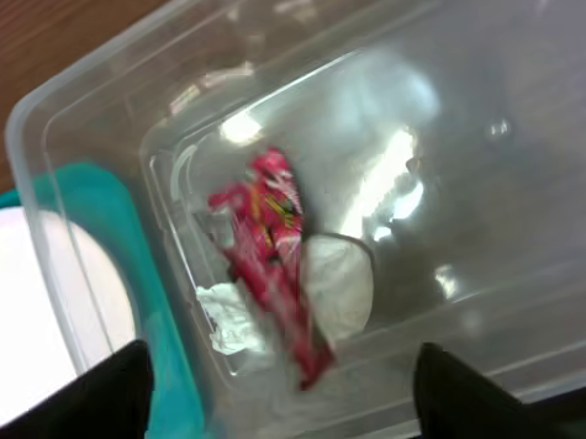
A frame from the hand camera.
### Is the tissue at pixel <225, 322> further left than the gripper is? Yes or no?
Yes.

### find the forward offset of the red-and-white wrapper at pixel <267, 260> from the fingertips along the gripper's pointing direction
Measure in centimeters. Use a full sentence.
The approach-axis offset between the TCP and the red-and-white wrapper at pixel <267, 260> is 12.9 cm.

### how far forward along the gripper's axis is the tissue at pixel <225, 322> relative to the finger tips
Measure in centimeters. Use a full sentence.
Ignoring sideways offset, the tissue at pixel <225, 322> is ahead of the fingertips along the gripper's pointing direction by 11.5 cm.

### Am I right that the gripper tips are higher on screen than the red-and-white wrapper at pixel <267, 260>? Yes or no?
No.

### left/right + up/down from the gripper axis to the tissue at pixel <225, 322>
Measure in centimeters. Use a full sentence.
The alignment correction needed for the tissue at pixel <225, 322> in the gripper's frame is 3.4 cm to the left and 8.2 cm down.

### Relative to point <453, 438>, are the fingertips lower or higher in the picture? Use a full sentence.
In the picture, the fingertips appear higher than point <453, 438>.

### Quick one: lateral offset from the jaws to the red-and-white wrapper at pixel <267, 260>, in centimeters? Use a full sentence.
Lining my fingers up with the red-and-white wrapper at pixel <267, 260> takes a sideways move of 0.9 cm to the left.

